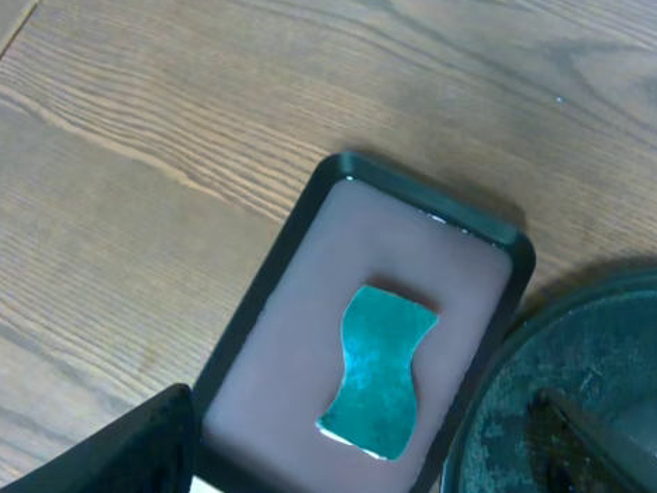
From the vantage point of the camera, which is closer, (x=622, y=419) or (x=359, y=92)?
(x=622, y=419)

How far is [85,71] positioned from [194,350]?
30.8cm

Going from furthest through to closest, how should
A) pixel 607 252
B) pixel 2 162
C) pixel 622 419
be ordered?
pixel 2 162
pixel 607 252
pixel 622 419

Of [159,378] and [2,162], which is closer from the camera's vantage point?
[159,378]

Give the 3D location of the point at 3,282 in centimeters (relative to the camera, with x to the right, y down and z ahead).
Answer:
(-29.8, 3.3, 43.8)

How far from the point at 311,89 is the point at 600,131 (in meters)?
0.26

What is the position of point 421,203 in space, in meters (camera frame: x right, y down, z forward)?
(0.079, -0.036, 0.385)

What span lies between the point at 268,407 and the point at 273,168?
208 mm

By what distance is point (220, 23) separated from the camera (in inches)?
18.40

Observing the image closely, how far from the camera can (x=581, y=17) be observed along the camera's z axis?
40.9 centimetres

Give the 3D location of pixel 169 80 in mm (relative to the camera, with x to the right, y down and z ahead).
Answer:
(-156, -163, 461)

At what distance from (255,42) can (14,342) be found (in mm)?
355

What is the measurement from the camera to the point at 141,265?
0.42 m

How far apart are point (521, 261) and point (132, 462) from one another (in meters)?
0.34

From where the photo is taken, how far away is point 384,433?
0.33m

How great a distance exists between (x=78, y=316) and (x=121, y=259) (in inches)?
2.42

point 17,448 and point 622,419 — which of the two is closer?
point 622,419

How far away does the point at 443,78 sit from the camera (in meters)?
0.42

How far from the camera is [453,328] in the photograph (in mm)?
364

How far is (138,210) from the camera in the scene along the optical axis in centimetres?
43.4

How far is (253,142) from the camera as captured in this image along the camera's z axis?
432 millimetres

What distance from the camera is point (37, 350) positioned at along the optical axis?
418mm

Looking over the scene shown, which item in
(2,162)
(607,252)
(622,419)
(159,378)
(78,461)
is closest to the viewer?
(78,461)
